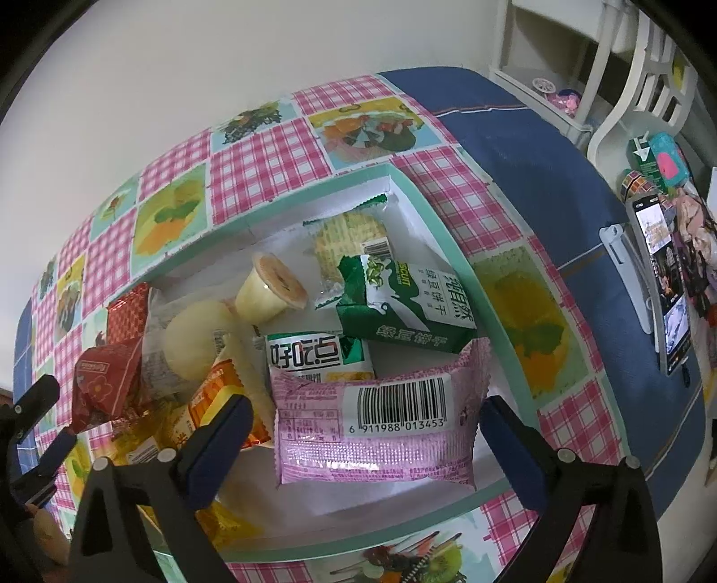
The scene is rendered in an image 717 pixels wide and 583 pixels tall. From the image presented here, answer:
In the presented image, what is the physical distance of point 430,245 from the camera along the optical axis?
7.51 inches

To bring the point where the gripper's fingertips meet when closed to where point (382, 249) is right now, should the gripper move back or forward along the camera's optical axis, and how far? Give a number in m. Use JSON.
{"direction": "forward", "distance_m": 0.043}

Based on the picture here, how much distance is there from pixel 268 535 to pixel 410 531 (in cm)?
10.0

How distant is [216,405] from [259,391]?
0.087 feet

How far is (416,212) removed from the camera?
0.616 feet

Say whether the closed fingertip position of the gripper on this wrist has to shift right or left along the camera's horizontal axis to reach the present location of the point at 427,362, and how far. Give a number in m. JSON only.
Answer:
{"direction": "right", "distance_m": 0.039}

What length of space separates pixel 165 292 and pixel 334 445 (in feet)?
0.66

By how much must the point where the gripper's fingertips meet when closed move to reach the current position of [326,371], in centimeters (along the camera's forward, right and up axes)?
(1.5, -2.1, 0.7)

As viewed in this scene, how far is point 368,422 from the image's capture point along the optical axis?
0.10 meters

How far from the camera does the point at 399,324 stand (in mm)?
134

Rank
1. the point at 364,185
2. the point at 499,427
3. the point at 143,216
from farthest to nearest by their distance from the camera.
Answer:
the point at 143,216 > the point at 364,185 > the point at 499,427

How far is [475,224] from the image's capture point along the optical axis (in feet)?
0.65

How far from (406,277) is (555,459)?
0.11 meters

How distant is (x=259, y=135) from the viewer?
25.7 cm

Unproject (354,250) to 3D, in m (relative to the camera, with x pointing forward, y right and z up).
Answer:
(0.173, -0.005, 0.042)

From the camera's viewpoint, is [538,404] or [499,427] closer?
[499,427]

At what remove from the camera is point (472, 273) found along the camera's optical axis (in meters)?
0.15

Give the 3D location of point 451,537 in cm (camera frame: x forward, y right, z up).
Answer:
(12.7, 5.6, -14.1)

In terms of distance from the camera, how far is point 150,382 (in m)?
0.14

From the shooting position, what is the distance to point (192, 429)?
12.5 centimetres

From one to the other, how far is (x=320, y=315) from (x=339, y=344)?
4.1 cm

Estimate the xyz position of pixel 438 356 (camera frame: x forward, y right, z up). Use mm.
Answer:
(165, 47, -25)

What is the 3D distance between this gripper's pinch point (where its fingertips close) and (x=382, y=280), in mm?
55

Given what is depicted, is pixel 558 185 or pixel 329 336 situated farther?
pixel 558 185

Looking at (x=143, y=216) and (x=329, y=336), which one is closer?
(x=329, y=336)

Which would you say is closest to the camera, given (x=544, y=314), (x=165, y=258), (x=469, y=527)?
(x=469, y=527)

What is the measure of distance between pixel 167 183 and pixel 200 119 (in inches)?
4.50
